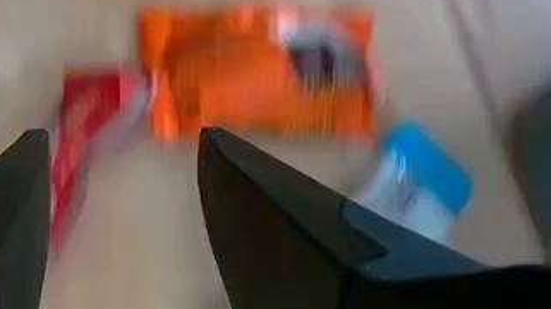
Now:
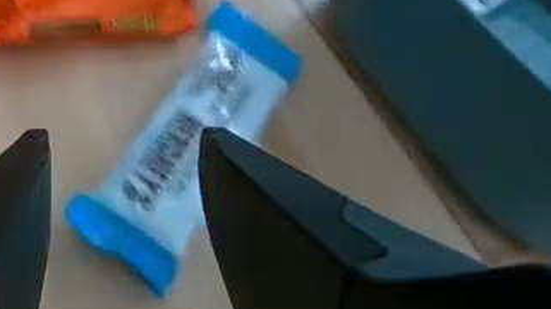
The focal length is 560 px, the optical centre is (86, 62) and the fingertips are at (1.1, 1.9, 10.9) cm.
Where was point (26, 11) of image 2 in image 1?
[209, 101]
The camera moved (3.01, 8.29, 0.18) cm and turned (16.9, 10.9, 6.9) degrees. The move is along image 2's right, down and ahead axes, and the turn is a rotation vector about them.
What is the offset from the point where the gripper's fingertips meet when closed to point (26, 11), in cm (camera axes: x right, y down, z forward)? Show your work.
Match in image 1: (209, 101)
Lens distortion: small
Corrected for the turn = (209, 101) rotated by (-16.9, -10.9, -6.9) degrees = (118, 263)
Shift in y = 263 − 11 = 252 px
Pixels from centre = 263 − 62 = 201 px
Depth = (focal length × move down − pixels from centre × move ahead) ÷ shift = (560 × 8.29 − 201 × 0.18) ÷ 252 = (4642.4 − 36.18) ÷ 252 = 4606.22 ÷ 252 = 18.3 cm
Right of the camera = (x − centre x) × depth ÷ focal length = (26 − 86) × 18.3 ÷ 560 = -2.0 cm
Down from the camera = (y − centre y) × depth ÷ focal length = (11 − 62) × 18.3 ÷ 560 = -1.7 cm
Offset = (right, down, depth) − fingertips = (-2.0, -1.7, 18.3) − (1.1, 1.9, 10.9) = (-3.1, -3.6, 7.4) cm
Between the fingers? no
